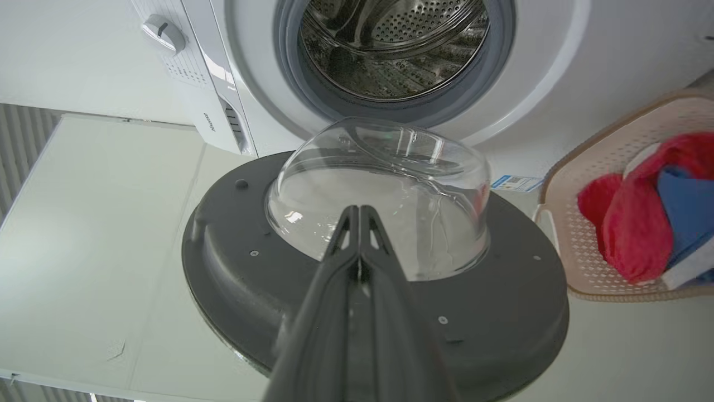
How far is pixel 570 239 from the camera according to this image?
1.600 feet

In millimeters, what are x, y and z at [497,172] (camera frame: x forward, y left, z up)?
(636, -333, 61)

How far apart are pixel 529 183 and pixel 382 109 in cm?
41.3

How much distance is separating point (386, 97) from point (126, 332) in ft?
3.843

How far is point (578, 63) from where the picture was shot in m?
0.369

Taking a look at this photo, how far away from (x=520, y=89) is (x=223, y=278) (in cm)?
49.1

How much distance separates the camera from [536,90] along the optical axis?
0.429 meters

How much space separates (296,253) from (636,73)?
1.729 feet

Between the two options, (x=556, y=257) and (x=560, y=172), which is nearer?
(x=556, y=257)

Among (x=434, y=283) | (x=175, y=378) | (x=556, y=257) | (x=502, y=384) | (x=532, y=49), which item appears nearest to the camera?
(x=502, y=384)

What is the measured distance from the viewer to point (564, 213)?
507 mm

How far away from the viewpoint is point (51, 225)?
1.067 m

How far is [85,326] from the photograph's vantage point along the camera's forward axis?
3.124ft

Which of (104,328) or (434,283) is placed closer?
(434,283)

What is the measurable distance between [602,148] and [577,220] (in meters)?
0.144

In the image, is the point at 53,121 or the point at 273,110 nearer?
the point at 273,110

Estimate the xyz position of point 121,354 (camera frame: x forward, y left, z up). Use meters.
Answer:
(0.927, 0.809, -0.542)

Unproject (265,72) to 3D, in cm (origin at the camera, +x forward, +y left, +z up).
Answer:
(44.8, 14.3, 20.6)

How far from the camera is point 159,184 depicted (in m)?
1.167

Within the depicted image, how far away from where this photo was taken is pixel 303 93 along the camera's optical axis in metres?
0.486

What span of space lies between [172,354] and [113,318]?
0.267m

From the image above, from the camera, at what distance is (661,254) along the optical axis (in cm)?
34.5

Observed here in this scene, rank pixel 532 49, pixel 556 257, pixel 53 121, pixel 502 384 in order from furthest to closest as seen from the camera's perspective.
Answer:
1. pixel 53 121
2. pixel 532 49
3. pixel 556 257
4. pixel 502 384
